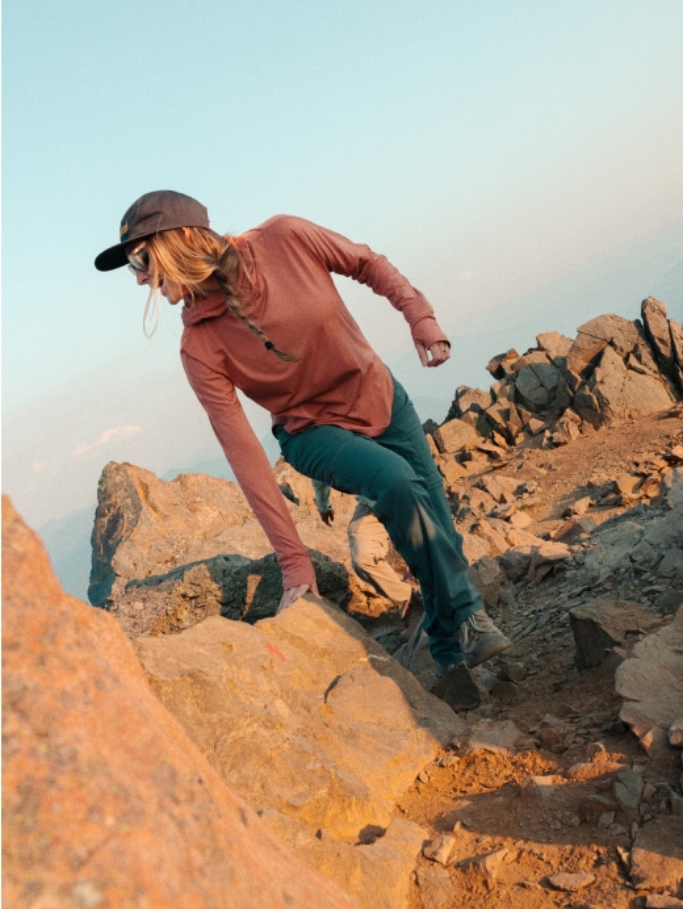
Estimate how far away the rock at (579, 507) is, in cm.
1050.8
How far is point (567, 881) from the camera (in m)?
2.627
